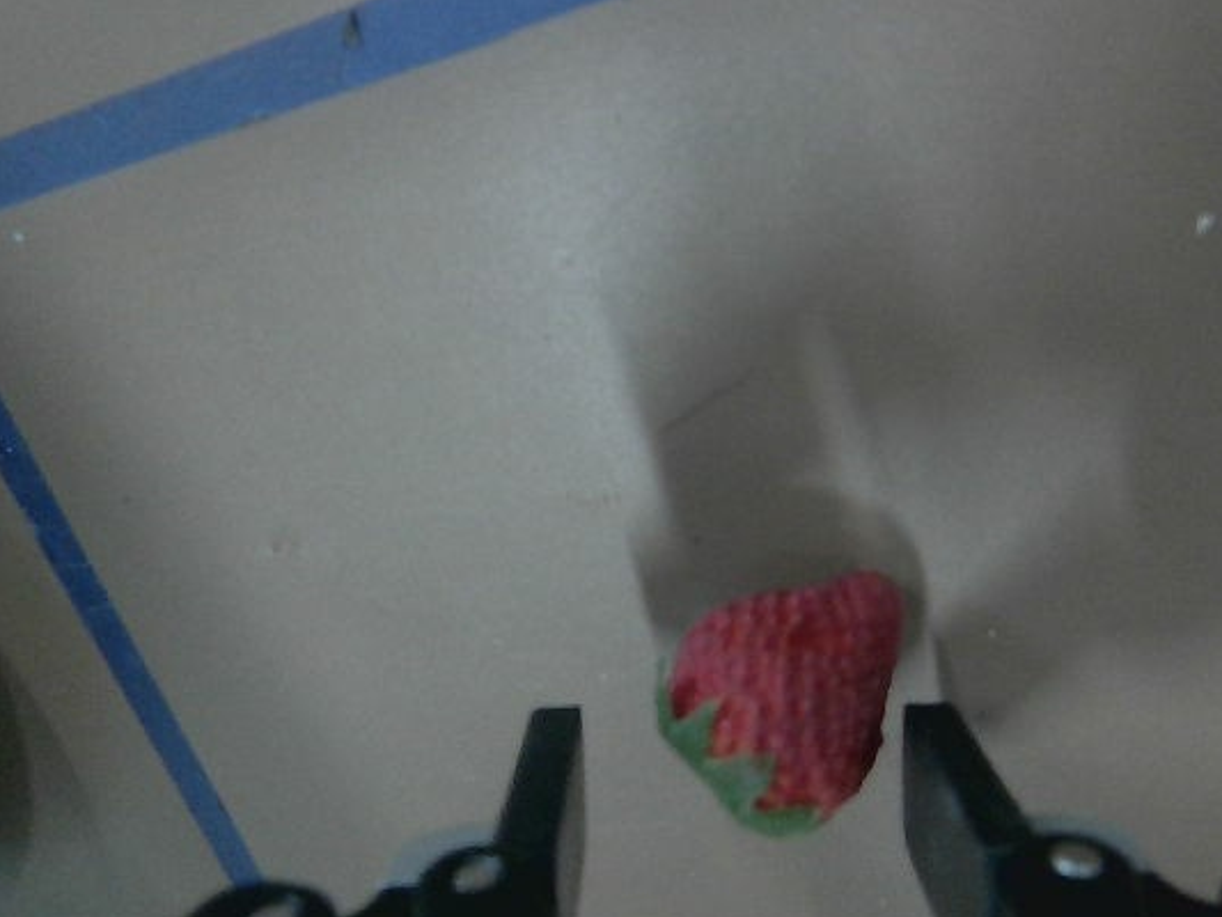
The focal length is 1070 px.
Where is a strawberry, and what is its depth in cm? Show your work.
Location: (773, 700)
Endpoints: (750, 823), (794, 589)
Span in the image = √((794 - 750)² + (823 - 589)²) = 238 px
Actual span ≈ 3.2 cm
Distance from the camera = focal length · actual span / span in the image = 1070 · 3.2 / 238 = 14.4 cm
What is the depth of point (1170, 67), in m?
0.118
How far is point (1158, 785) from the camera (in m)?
0.155
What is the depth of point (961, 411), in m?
0.141
